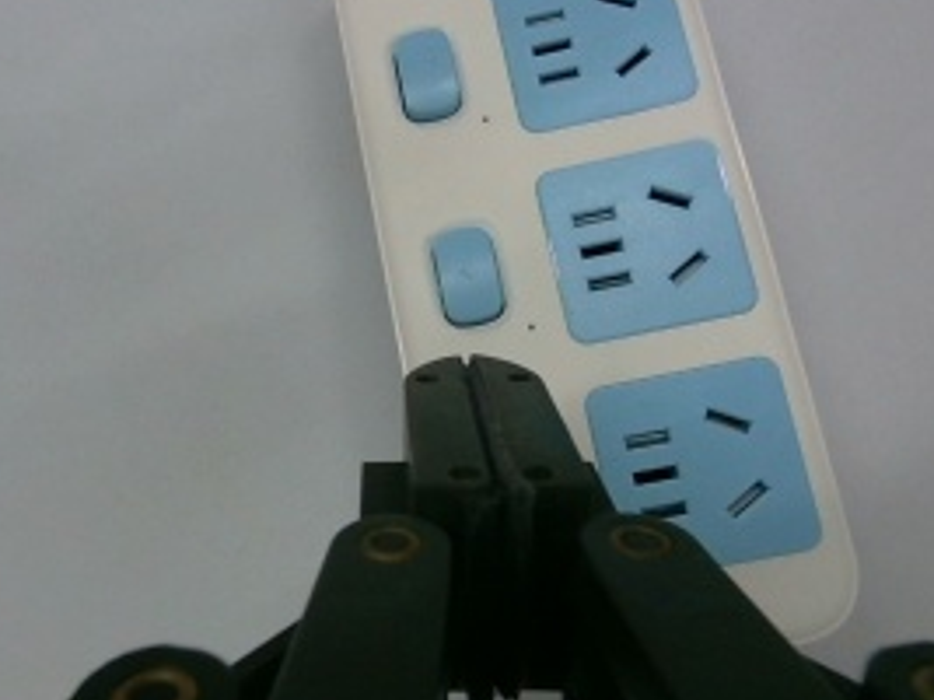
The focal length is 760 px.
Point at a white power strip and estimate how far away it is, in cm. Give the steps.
Location: (641, 264)
Edge pixels: (400, 341), (768, 239)
Size in pixels = √((768 - 400)² + (341 - 239)²) = 382 px
True size ≈ 6.9 cm
Distance from the camera = focal length · true size / size in pixels = 760 · 6.9 / 382 = 13.7 cm
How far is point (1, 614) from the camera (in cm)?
17.3
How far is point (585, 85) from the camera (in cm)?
14.6
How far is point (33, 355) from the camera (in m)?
0.18
